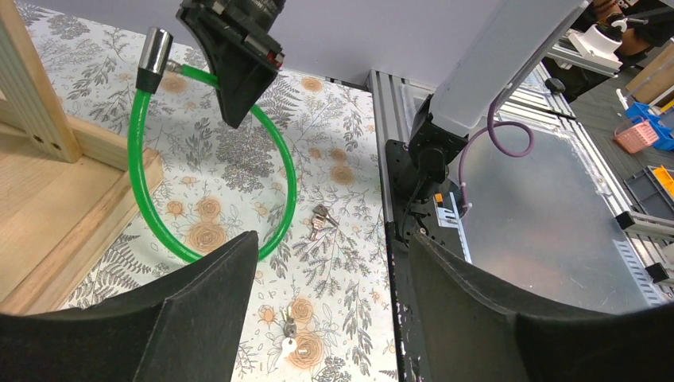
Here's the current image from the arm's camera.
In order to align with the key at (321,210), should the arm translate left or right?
left

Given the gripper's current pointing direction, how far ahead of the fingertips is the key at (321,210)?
210 mm

